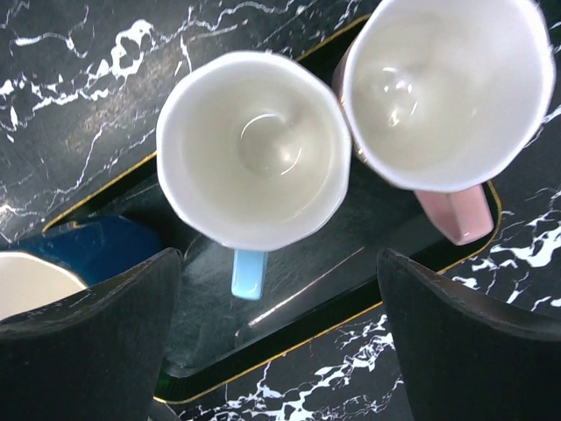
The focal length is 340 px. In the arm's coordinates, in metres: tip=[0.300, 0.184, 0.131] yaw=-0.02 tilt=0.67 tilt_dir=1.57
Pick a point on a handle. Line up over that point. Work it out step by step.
Handle: at (250, 263)
Going straight down, the gripper lands at: (280, 255)
Gap right in the image ≈ -0.015 m
Gap up in the image ≈ -0.008 m
Image right, in the arm's axes = (cos(yaw), sin(yaw)) = (cos(-0.02), sin(-0.02)) = (1.000, -0.020)
Image up, in the arm's axes = (-sin(yaw), cos(yaw)) = (0.020, 1.000)
Move = gap right × image right + gap up × image up = -0.015 × (1.000, -0.020) + (-0.008) × (0.020, 1.000) = (-0.015, -0.008) m
New position = tip + move = (0.300, 0.184) + (-0.015, -0.008) = (0.285, 0.176) m
Length of the move = √((-0.015)² + (-0.008)²) = 0.017 m
Lined up before moving (within 0.02 m)? 0.017 < 0.02, so yes
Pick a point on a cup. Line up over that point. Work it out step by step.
Cup: at (254, 146)
Going straight down, the gripper lands at: (280, 255)
Gap right in the image ≈ -0.019 m
Gap up in the image ≈ 0.048 m
Image right, in the arm's axes = (cos(yaw), sin(yaw)) = (cos(-0.02), sin(-0.02)) = (1.000, -0.020)
Image up, in the arm's axes = (-sin(yaw), cos(yaw)) = (0.020, 1.000)
Move = gap right × image right + gap up × image up = -0.019 × (1.000, -0.020) + 0.048 × (0.020, 1.000) = (-0.018, 0.048) m
New position = tip + move = (0.300, 0.184) + (-0.018, 0.048) = (0.282, 0.232) m
Length of the move = √((-0.018)² + 0.048²) = 0.051 m
Lined up before moving (within 0.02 m)? 0.051 ≥ 0.02, so no
